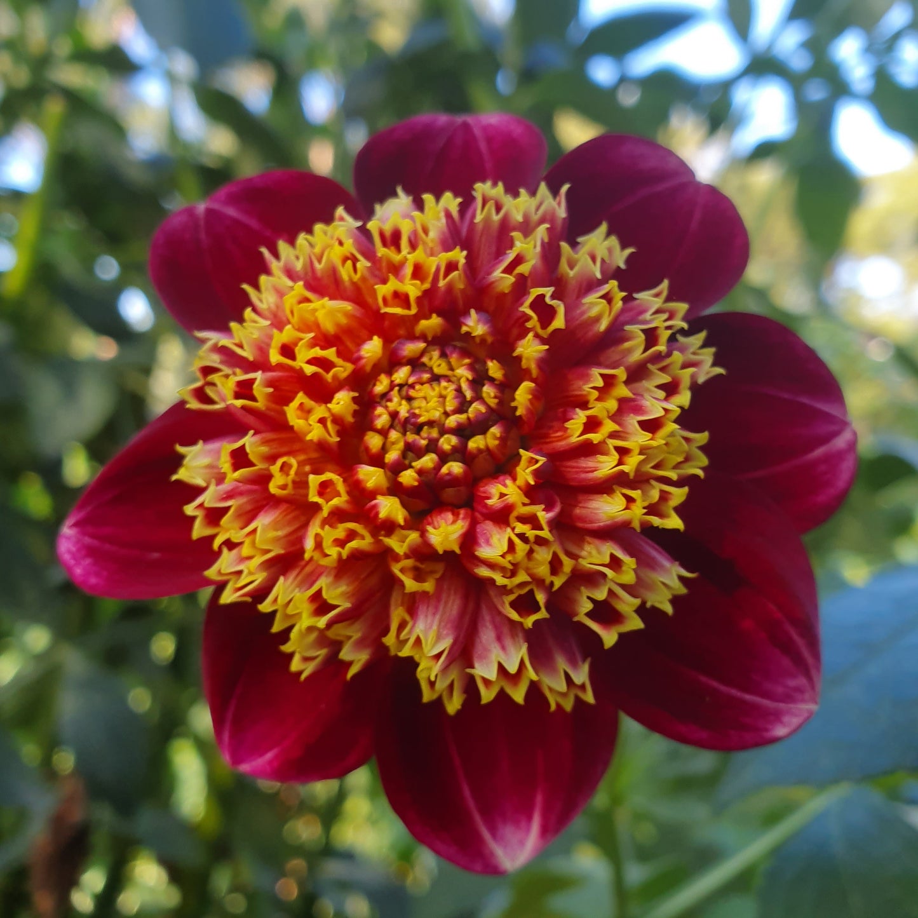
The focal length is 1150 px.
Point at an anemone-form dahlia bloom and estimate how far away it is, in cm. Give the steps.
Pixel: (476, 478)
Opposite edges: (152, 274), (812, 627)
Size in pixels = √((812 - 152)² + (627 - 274)²) = 748 px
Real size ≈ 8.6 cm
Distance = focal length · real size / size in pixels = 1150 · 8.6 / 748 = 13.2 cm
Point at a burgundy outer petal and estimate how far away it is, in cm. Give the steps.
Pixel: (725, 629)
Opposite edges: (699, 744), (756, 491)
Size in pixels = √((756 - 699)² + (744 - 491)²) = 259 px
Real size ≈ 3.0 cm
Distance = focal length · real size / size in pixels = 1150 · 3.0 / 259 = 13.3 cm
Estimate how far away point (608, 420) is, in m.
0.125
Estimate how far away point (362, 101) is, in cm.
19.9
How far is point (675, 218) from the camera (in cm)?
14.0
